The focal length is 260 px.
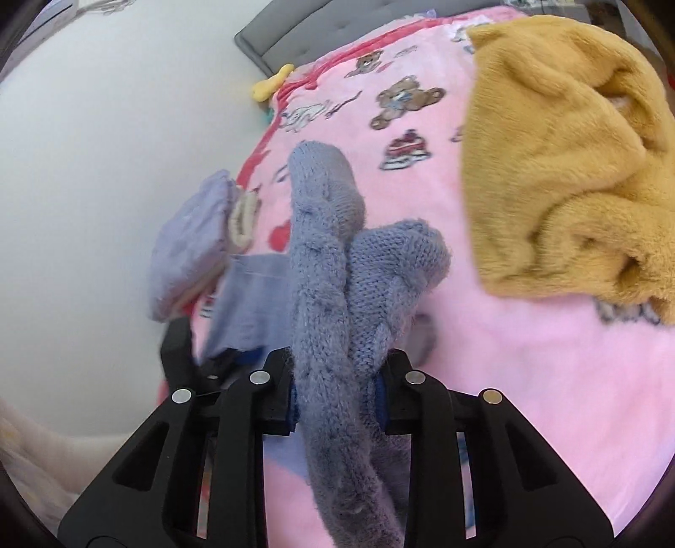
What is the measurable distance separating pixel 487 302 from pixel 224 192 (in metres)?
0.63

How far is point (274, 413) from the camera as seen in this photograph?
0.06 metres

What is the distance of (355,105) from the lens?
2.017ft

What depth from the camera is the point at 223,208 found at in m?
0.58

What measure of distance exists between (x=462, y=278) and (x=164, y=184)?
1084 millimetres

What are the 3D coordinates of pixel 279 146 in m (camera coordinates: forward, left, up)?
(0.822, 0.209, 0.440)

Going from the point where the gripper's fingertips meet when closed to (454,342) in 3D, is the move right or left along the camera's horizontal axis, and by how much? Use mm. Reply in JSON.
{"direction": "right", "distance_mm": 116}

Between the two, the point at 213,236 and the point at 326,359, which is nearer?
the point at 326,359

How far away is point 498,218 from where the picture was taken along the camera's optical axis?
19.7 cm

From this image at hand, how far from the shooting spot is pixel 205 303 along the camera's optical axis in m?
0.63

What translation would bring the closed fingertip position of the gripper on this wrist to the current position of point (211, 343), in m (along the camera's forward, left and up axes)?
(0.309, 0.242, -0.102)

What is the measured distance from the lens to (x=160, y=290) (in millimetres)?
621

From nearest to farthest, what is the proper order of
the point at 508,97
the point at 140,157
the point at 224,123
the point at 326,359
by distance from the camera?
the point at 326,359
the point at 508,97
the point at 140,157
the point at 224,123

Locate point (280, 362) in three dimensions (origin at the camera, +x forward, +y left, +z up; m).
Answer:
(0.083, 0.020, -0.032)

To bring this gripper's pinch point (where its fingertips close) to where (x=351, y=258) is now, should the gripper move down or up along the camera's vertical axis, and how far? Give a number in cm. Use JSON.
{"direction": "up", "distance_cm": 4.1}

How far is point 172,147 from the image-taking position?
0.86 m

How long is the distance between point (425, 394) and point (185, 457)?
69 millimetres

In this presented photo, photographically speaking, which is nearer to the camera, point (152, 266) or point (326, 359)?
point (326, 359)

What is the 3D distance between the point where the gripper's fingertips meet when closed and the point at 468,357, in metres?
0.16

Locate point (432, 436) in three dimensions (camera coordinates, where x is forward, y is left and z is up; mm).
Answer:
(51, -23, -41)

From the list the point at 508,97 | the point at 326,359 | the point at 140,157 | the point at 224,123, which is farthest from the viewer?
the point at 224,123

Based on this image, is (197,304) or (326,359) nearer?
(326,359)

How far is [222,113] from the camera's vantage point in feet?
3.45

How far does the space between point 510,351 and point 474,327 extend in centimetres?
4.6

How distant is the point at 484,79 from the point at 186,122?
1234 millimetres

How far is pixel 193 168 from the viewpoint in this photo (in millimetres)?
940

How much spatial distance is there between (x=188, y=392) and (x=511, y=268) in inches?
9.85
